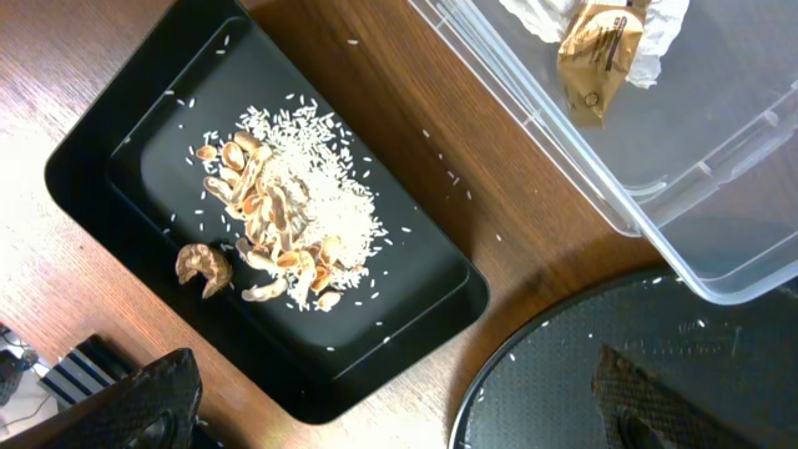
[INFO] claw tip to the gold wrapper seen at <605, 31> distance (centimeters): 22
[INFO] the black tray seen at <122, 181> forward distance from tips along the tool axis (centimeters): 22
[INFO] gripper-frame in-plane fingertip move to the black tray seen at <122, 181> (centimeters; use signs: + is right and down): -21, 3
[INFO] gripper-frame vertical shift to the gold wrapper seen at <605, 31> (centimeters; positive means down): -7
